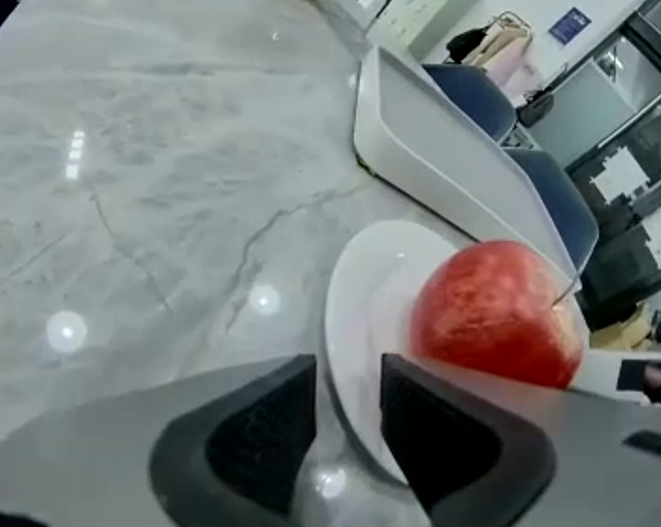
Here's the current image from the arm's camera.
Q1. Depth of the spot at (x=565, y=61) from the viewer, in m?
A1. The spot at (x=565, y=61) sits about 1.969 metres away.

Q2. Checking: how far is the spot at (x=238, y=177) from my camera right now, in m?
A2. It's 0.140 metres away.

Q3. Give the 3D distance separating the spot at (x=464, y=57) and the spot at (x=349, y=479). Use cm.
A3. I get 360.2 centimetres.

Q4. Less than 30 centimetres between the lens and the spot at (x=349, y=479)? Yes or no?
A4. Yes

